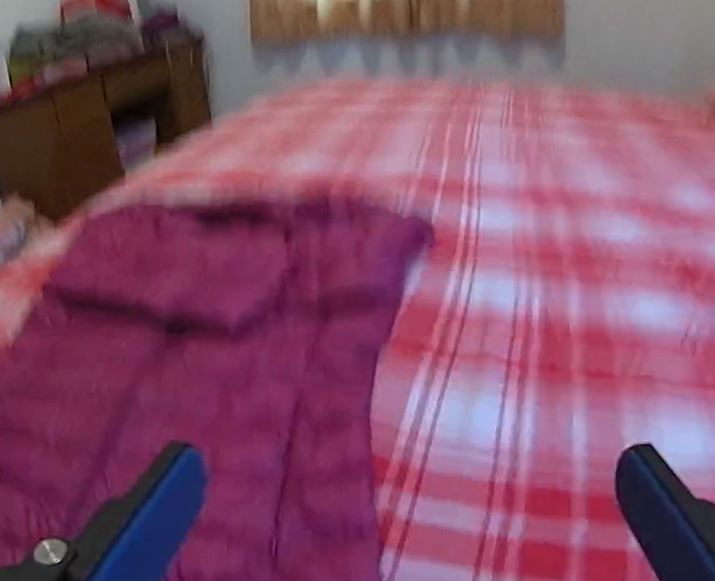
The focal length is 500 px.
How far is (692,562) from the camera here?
5.9 centimetres

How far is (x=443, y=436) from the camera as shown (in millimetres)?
303

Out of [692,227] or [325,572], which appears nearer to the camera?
[325,572]

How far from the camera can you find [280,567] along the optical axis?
0.23m

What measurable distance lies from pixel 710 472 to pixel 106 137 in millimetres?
2083

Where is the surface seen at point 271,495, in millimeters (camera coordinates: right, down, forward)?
(-51, 117, 264)

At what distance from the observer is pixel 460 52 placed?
200.9 centimetres

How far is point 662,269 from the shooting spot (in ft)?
1.43

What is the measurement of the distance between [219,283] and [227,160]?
0.47 meters

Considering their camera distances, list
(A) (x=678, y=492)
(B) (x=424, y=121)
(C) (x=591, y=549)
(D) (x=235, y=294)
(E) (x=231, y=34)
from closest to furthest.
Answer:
1. (A) (x=678, y=492)
2. (C) (x=591, y=549)
3. (D) (x=235, y=294)
4. (B) (x=424, y=121)
5. (E) (x=231, y=34)

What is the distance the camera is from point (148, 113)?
7.035ft

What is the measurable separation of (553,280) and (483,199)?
19.7cm

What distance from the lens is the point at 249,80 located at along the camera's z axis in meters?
2.33

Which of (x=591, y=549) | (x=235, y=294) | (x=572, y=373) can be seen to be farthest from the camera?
(x=235, y=294)

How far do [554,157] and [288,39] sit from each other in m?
1.83

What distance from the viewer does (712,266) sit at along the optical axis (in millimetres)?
431

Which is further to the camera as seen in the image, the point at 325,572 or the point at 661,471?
the point at 325,572

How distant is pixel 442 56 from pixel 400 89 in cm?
98.1

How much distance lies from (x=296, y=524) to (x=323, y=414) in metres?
0.08

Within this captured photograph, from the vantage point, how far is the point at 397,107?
107.5cm

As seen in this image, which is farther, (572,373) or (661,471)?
(572,373)

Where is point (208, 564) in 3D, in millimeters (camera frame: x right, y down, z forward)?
(-84, 146, 228)

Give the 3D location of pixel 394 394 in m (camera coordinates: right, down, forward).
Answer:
(0.025, 0.073, 0.337)
